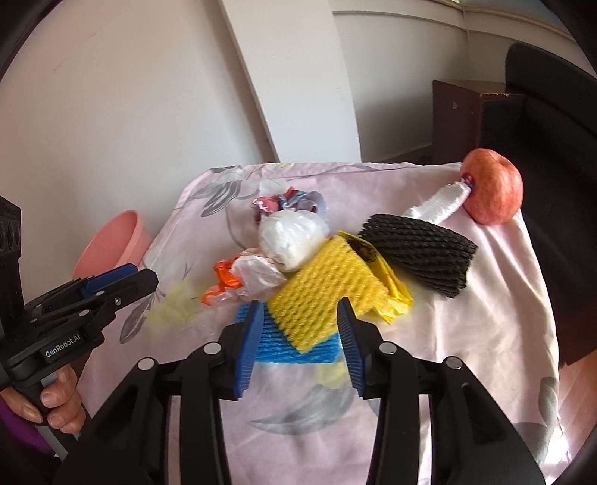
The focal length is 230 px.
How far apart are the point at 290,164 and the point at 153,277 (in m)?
0.27

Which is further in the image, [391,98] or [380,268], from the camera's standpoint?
[391,98]

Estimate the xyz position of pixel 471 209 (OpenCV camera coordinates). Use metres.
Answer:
(0.180, -0.039, 0.191)

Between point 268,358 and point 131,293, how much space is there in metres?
0.11

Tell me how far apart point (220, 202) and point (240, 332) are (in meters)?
0.29

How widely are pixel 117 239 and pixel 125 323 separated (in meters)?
0.27

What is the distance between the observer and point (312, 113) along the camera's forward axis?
0.58 metres

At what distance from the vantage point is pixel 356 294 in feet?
0.51

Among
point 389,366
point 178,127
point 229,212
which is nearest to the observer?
point 389,366

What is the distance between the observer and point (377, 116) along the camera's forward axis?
892 mm

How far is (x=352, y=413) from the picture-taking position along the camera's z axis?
126 mm

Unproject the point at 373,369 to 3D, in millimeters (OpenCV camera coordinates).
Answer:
(26, 43, 70)

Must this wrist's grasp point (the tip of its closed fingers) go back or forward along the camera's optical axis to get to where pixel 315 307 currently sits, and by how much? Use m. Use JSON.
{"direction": "forward", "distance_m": 0.032}

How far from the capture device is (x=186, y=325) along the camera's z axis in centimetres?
20.7

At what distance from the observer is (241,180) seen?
1.126ft

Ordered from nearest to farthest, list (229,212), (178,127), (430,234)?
(430,234) < (229,212) < (178,127)

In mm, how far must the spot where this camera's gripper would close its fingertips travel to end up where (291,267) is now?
59

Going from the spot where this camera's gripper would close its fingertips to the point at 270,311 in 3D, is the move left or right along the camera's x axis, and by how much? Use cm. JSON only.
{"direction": "left", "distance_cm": 2.4}

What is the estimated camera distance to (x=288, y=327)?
0.16 m

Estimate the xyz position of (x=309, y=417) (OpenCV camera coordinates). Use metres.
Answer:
(0.006, 0.122, 0.130)

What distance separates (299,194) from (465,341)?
0.746ft

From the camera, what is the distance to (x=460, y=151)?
1.760ft

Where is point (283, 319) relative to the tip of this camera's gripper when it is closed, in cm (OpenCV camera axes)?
(-1.4, 1.9, 3.6)

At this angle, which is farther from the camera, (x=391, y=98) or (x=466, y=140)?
(x=391, y=98)

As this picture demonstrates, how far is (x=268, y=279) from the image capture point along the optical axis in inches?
7.21

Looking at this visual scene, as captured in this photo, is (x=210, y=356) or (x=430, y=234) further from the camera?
(x=430, y=234)
